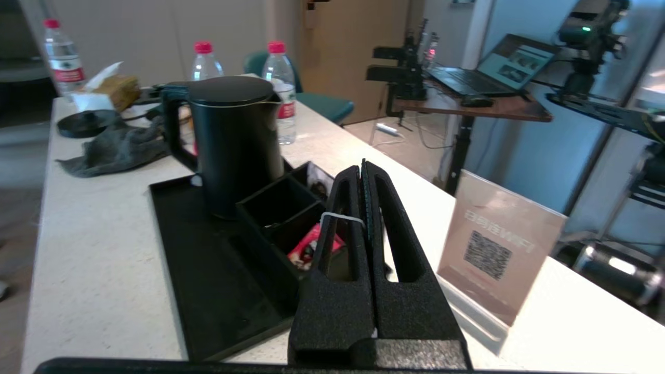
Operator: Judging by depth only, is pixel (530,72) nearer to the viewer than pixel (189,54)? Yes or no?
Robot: yes
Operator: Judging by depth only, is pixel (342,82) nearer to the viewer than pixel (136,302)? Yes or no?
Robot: no
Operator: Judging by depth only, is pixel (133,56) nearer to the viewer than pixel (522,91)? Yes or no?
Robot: no
